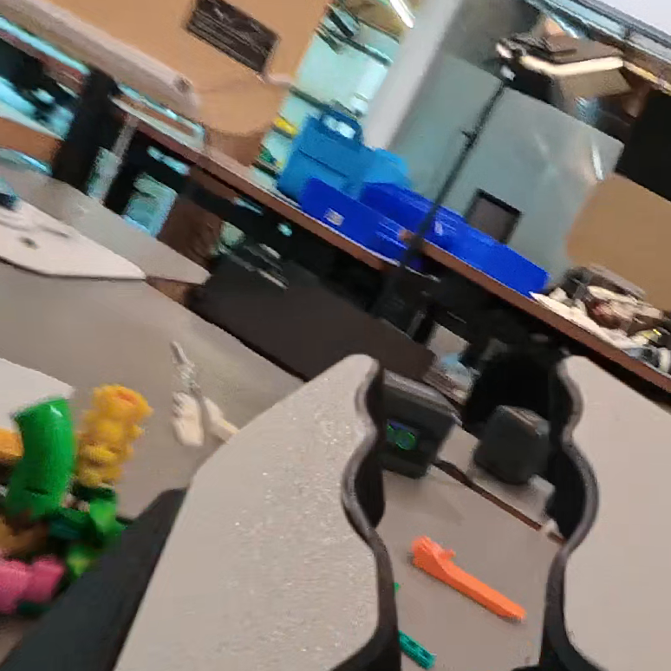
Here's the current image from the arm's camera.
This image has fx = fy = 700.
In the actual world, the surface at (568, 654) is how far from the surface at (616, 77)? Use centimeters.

About 198.7 centimeters.

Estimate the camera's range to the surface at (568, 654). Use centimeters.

About 6.5 centimeters.

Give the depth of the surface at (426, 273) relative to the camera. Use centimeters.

About 203.6 centimeters.

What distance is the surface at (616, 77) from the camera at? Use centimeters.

About 178.1 centimeters.

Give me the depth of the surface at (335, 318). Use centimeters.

About 74.2 centimeters.

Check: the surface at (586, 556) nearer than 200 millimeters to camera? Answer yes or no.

Yes.

